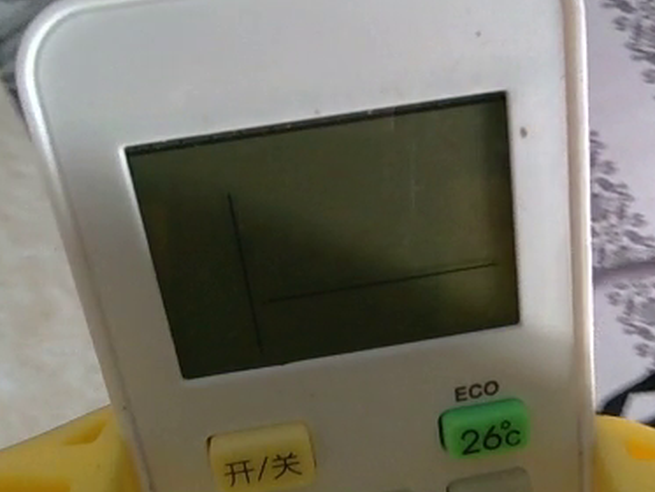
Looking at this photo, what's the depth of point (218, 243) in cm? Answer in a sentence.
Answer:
Measured from the camera, point (218, 243) is 7.3 cm away.
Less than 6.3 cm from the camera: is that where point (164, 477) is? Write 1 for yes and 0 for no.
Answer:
0
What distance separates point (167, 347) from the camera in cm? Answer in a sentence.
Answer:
Point (167, 347) sits 7.7 cm from the camera.
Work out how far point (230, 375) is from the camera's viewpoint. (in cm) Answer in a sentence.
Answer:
The photo places point (230, 375) at a depth of 7.8 cm.
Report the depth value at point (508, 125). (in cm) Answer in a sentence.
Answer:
The photo places point (508, 125) at a depth of 7.0 cm.
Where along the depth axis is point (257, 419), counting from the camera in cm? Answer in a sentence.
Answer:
The distance from the camera to point (257, 419) is 8.0 cm.
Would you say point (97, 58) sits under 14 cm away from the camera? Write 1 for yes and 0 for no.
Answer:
1
